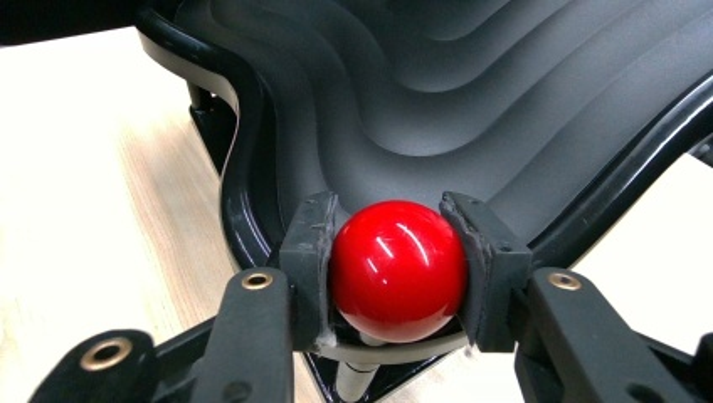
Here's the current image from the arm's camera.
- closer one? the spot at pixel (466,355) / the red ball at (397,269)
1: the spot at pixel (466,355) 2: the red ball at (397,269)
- 2
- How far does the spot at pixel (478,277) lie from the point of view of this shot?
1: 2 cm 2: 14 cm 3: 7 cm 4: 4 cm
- 3
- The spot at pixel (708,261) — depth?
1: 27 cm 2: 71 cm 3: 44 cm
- 1
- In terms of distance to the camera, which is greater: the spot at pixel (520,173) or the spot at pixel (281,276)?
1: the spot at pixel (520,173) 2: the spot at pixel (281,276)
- 1
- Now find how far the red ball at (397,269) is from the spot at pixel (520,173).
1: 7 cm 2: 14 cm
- 1
